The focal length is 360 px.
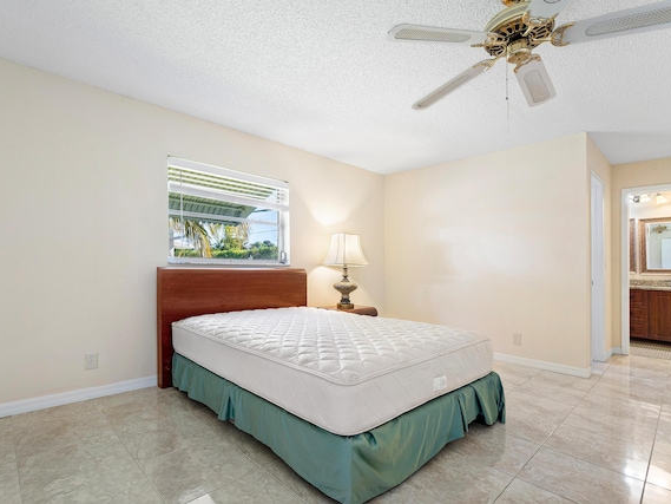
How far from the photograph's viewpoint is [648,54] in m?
2.19

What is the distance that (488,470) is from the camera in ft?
5.86

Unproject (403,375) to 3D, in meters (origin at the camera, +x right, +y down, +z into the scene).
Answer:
(0.32, 0.59, 1.72)

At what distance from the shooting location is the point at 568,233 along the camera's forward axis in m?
3.54

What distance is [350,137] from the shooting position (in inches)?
146

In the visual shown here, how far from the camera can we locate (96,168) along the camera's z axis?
2.76 metres

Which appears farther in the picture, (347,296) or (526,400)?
(347,296)

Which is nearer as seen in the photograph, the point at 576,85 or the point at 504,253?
the point at 576,85

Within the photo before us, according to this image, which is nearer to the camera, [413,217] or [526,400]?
[526,400]

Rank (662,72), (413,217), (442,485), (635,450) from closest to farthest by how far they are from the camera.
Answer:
(442,485)
(635,450)
(662,72)
(413,217)

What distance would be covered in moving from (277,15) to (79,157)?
1849 mm

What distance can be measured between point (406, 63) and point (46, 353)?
10.2 feet

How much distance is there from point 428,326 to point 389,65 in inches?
69.9

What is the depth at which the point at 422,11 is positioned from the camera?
6.13 feet

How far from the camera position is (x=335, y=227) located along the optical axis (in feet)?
14.9

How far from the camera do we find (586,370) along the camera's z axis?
3.42 meters

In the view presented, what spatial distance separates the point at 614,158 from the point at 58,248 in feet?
18.5

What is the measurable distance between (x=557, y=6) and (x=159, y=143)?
114 inches

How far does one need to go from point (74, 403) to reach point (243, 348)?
152 cm

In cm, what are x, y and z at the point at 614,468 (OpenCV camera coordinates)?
(141, 109, 183)

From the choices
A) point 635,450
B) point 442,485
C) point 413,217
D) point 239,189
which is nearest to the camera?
point 442,485

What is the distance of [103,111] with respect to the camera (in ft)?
9.17

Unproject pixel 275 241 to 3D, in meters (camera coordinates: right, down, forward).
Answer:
(-0.66, -0.12, 3.99)
